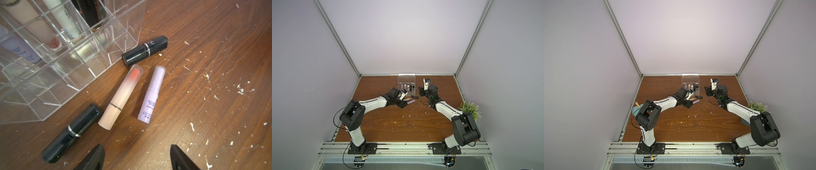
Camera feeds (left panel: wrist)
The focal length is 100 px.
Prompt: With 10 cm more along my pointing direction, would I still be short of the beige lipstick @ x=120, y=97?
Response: No.

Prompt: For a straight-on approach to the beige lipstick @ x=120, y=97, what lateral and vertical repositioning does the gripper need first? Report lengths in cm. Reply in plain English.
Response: 2.1 cm to the left and 2.4 cm up should do it.

